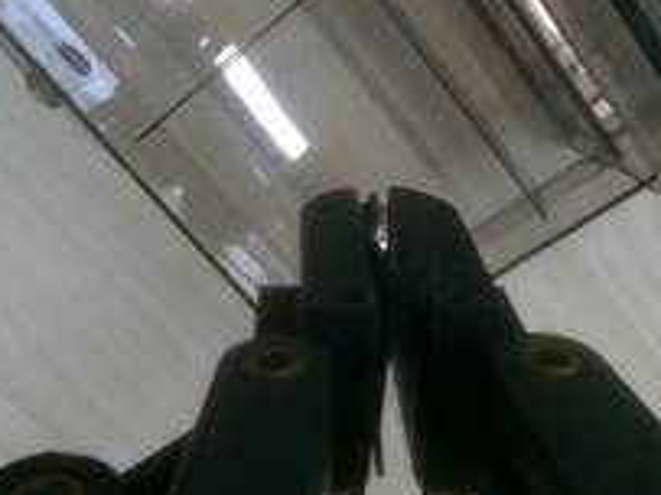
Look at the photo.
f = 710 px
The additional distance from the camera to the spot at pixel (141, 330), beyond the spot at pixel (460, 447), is 144 millimeters.
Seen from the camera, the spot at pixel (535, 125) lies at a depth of 206 millimeters.
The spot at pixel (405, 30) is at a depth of 196 millimeters.
